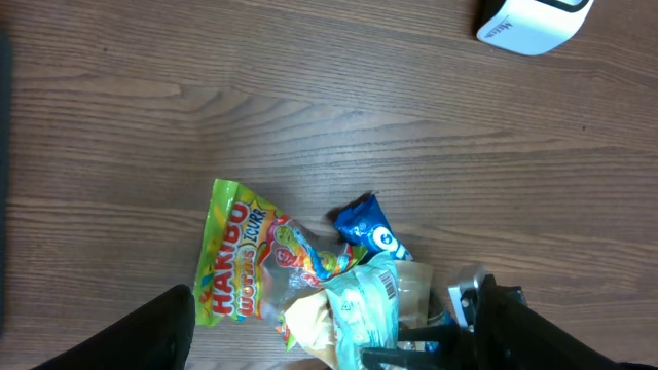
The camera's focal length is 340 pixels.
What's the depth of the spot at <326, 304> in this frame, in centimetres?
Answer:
30.9 cm
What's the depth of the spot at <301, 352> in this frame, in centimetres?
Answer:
37.4 cm
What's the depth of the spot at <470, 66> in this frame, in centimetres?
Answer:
38.3 cm
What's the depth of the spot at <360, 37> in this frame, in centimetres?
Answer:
35.9 cm
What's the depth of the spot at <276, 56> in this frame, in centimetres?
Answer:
34.5 cm
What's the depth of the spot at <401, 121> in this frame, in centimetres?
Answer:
37.4 cm
